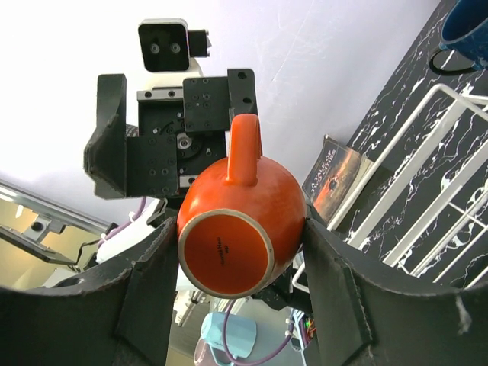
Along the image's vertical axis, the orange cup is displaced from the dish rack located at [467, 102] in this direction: down.
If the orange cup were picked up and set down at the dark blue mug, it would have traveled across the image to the right.
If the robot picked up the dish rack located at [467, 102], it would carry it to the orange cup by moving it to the left in the frame.
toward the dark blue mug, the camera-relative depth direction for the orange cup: farther
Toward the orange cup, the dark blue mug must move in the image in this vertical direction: down.
